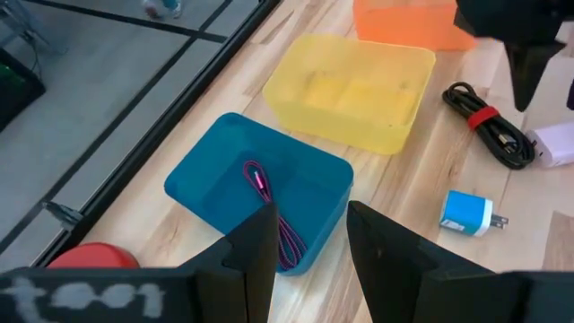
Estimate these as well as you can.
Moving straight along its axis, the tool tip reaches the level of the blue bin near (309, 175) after 24 cm.
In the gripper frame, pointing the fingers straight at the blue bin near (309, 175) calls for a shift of 1 cm to the right and 8 cm down.
